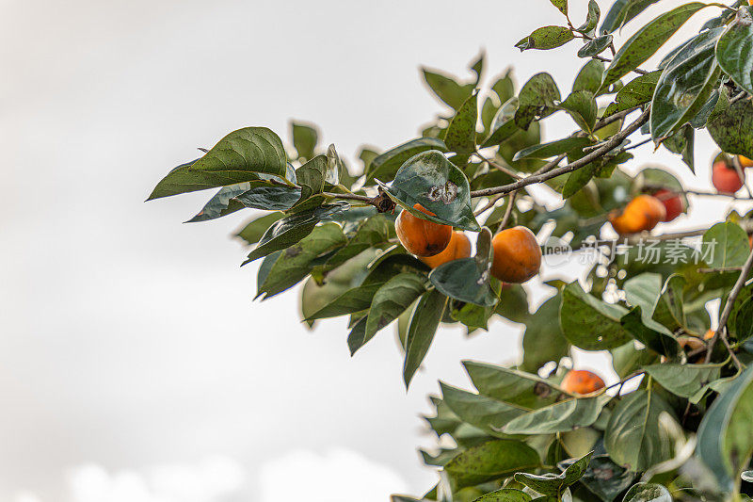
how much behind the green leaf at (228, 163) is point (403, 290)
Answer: 19.0 cm
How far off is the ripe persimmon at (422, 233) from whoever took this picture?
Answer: 96.0 cm
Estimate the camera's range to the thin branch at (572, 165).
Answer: 93.2 cm
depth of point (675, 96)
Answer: 86.6 cm
